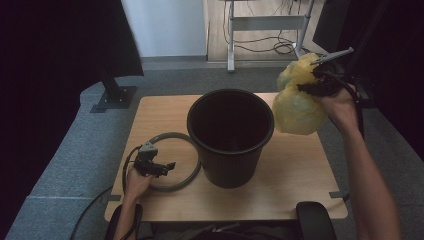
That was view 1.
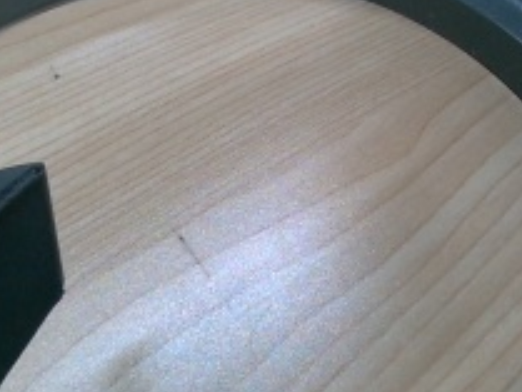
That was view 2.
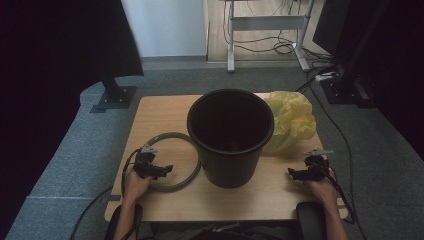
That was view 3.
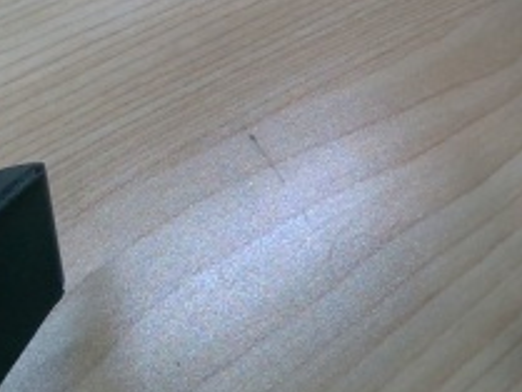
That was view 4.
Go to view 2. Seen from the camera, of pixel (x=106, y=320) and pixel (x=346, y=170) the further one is pixel (x=346, y=170).
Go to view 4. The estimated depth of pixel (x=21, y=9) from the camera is 14 cm.
